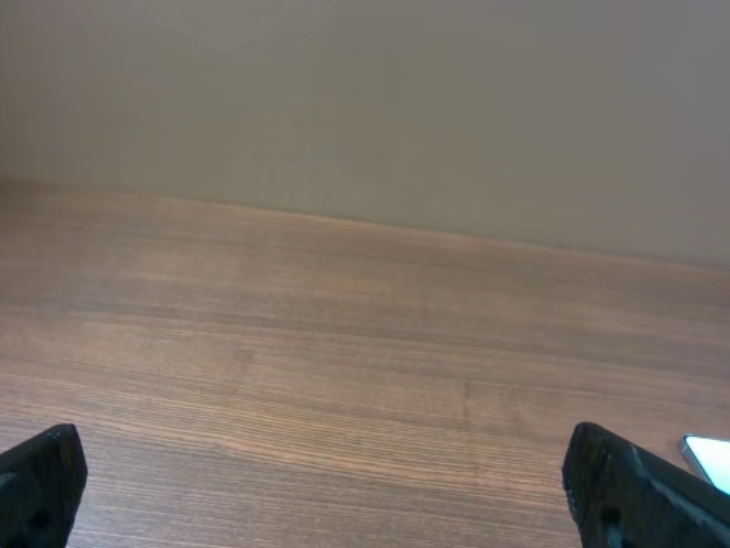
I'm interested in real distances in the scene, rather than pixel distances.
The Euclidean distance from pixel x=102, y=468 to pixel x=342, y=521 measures 142 millimetres.
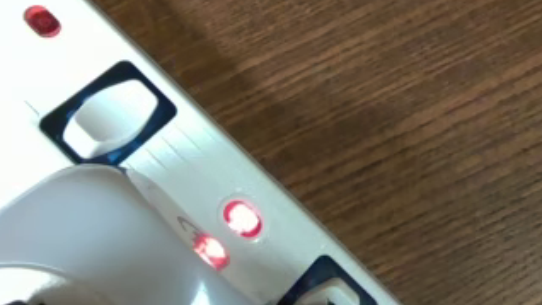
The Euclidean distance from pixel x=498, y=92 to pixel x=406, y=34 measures 26 millimetres.
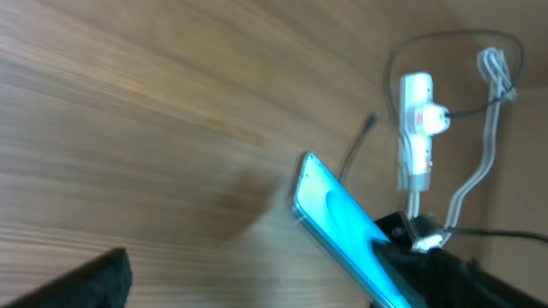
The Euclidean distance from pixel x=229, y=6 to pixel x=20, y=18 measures 183 millimetres.
